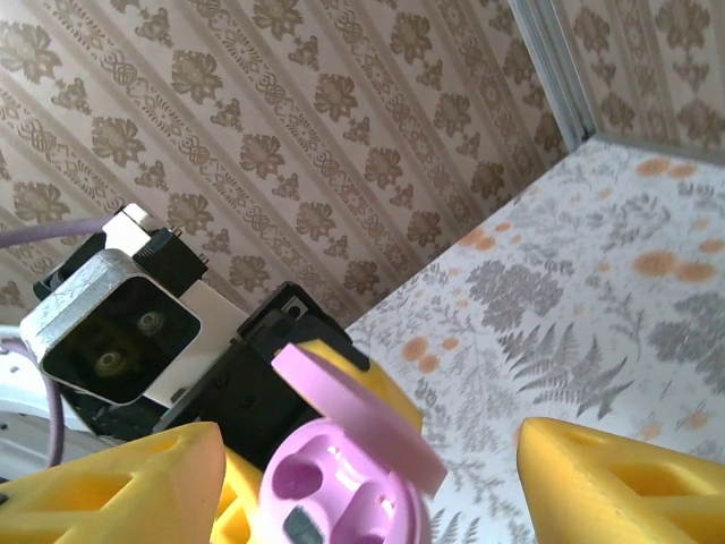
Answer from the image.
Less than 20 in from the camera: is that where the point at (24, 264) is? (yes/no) No
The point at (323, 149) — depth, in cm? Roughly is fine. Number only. 69
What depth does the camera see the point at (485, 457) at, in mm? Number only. 444
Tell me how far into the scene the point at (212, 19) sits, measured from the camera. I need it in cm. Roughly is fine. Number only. 58
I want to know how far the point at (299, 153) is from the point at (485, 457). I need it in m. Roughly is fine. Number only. 0.49
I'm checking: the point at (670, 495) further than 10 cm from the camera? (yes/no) No
